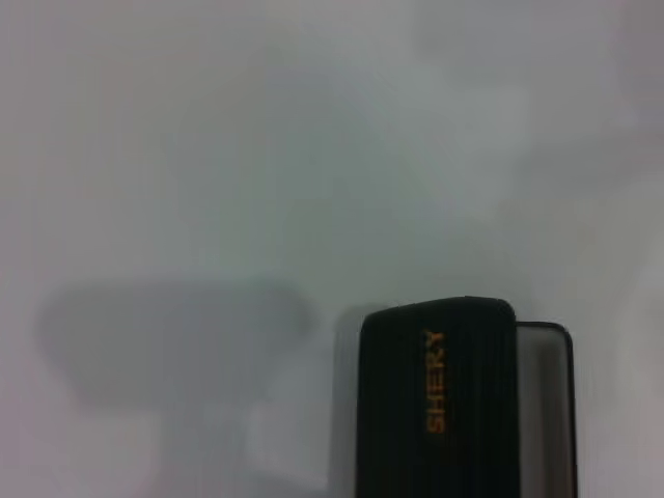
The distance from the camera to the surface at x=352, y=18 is 32.2 centimeters.
